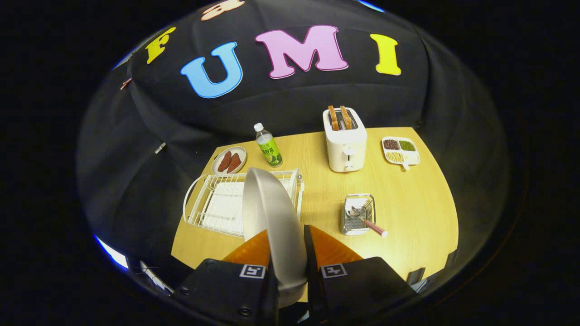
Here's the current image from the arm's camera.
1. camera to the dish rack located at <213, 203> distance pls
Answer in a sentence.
The z-distance from the camera to the dish rack located at <213, 203> is 0.522 metres.
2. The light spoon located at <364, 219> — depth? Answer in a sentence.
The camera is separated from the light spoon located at <364, 219> by 0.329 metres.
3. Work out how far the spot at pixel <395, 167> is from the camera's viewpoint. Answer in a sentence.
The estimated depth of the spot at pixel <395, 167> from the camera is 0.445 metres.
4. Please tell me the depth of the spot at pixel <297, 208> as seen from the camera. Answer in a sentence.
The photo places the spot at pixel <297, 208> at a depth of 0.440 metres.
